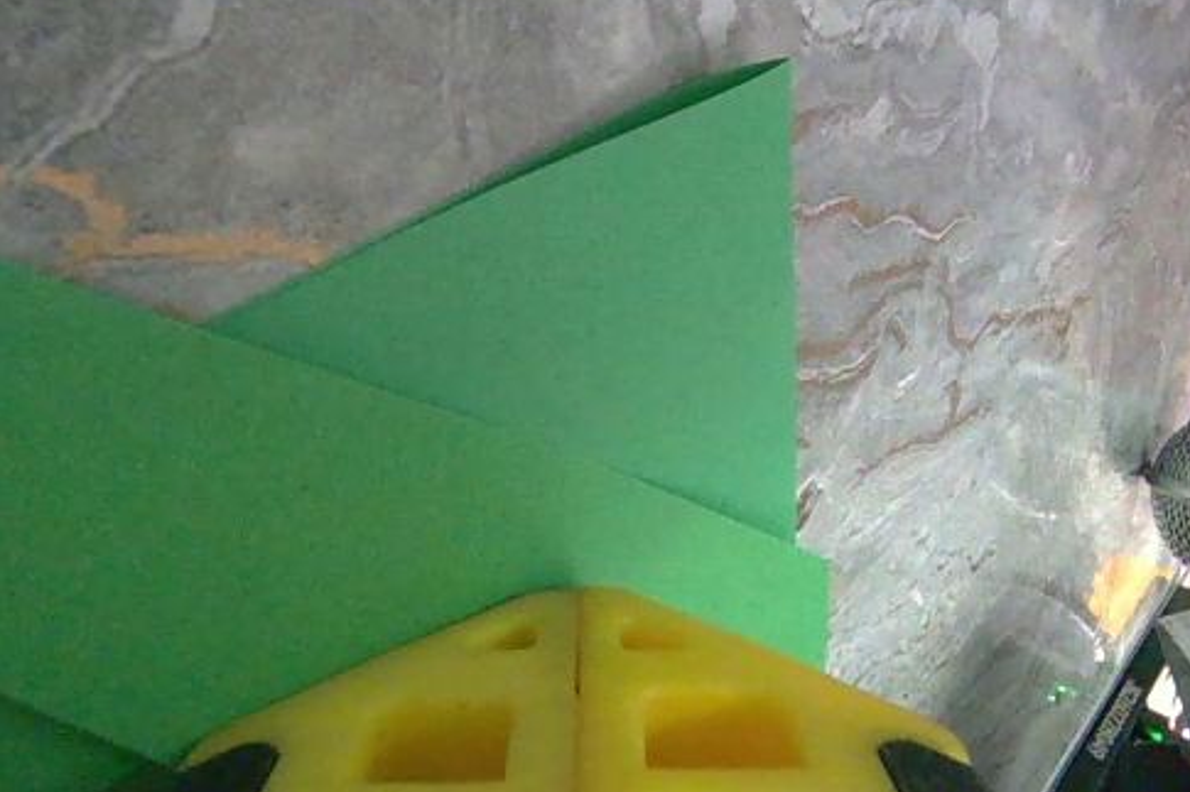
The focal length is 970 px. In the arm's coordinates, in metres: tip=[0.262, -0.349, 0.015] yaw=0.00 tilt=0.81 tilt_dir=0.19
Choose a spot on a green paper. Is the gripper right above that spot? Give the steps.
Green paper: pixel (133, 521)
Spot straight below the gripper: (556, 636)
Error right in the picture ~ -0.039 m
Error up in the picture ~ 0.031 m
Picture right, in the arm's axes = (cos(yaw), sin(yaw)) = (cos(0.00), sin(0.00)) = (1.000, 0.000)
Picture up, in the arm's axes = (-sin(yaw), cos(yaw)) = (0.000, 1.000)
Move = error right * picture right + error up * picture up = -0.039 * (1.000, 0.000) + 0.031 * (0.000, 1.000) = (-0.039, 0.031) m
New position = tip + move = (0.262, -0.349) + (-0.039, 0.031) = (0.223, -0.318) m
Length of the move = sqrt((-0.039)**2 + 0.031**2) = 0.050 m
Lined up (within 0.02 m)? 0.050 >= 0.02, so no
